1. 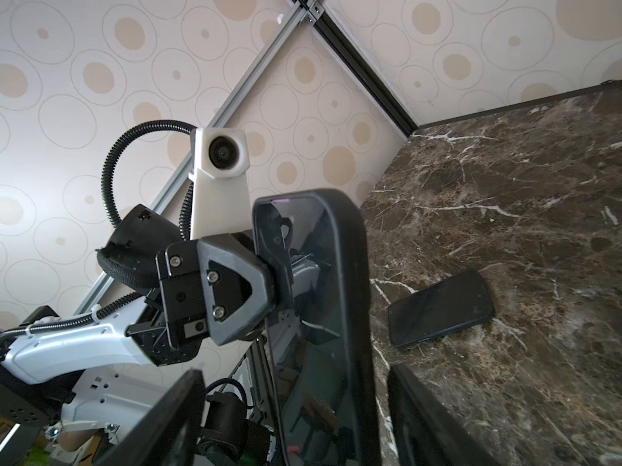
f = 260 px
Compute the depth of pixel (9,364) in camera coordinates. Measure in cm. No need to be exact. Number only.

28

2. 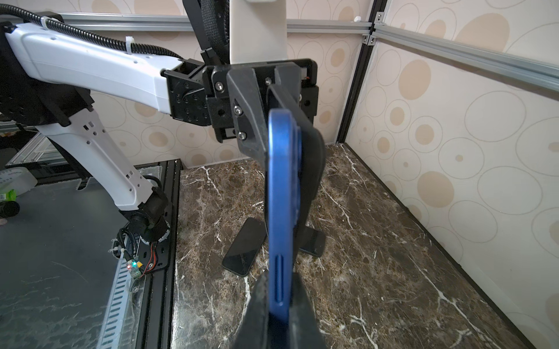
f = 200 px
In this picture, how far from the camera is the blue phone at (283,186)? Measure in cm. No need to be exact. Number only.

6

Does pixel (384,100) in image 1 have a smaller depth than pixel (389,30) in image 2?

No

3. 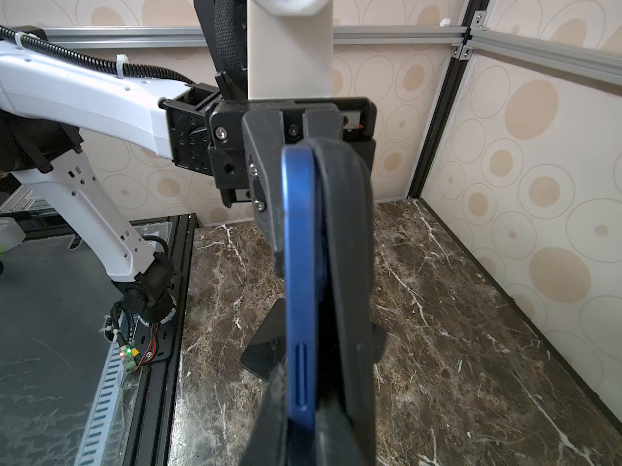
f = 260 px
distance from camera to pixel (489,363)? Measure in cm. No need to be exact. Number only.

51

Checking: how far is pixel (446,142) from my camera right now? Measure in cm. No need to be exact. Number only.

78

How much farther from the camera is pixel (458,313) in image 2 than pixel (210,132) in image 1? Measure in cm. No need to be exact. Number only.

27

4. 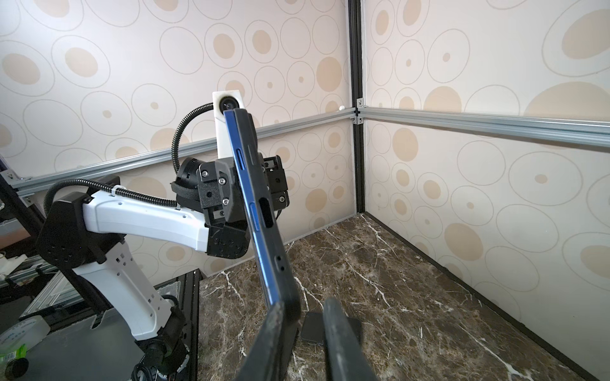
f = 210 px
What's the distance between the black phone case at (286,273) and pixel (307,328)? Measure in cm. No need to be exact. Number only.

53

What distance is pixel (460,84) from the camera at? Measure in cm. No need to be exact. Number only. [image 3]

70

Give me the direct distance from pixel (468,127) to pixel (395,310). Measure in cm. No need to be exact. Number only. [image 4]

46

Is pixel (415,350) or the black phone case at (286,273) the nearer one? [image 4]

black phone case at (286,273)

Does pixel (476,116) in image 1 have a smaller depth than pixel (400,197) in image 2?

Yes

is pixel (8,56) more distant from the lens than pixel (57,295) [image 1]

No

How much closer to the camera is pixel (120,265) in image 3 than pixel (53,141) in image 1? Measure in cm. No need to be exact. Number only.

14

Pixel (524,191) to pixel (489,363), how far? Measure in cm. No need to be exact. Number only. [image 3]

35

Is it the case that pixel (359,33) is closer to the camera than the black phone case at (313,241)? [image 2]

No

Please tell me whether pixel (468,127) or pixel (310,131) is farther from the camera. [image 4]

pixel (310,131)

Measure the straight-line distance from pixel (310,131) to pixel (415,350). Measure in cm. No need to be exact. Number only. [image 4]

68

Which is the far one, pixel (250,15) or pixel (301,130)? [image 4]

pixel (301,130)

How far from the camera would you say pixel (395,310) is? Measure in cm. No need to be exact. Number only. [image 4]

56

